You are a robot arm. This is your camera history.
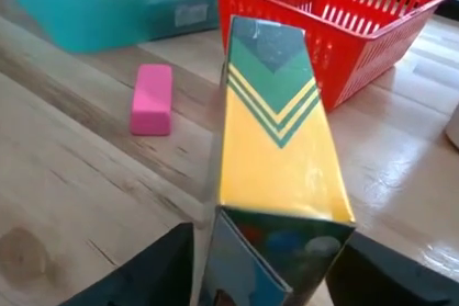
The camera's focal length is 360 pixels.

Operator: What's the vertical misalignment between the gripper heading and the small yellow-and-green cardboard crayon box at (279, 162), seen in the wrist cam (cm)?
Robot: Moving 3.2 centimetres up aligns it.
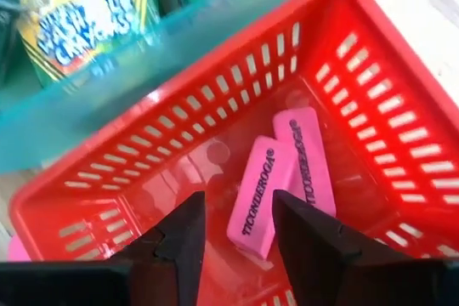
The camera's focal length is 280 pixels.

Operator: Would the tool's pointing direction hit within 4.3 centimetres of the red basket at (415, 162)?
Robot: Nope.
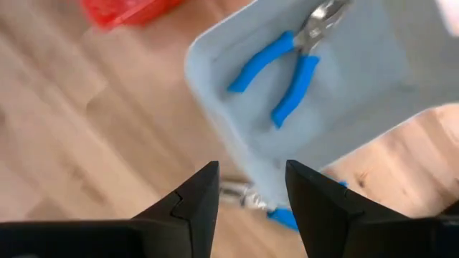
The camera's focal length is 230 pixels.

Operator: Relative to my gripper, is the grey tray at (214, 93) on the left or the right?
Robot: Left!
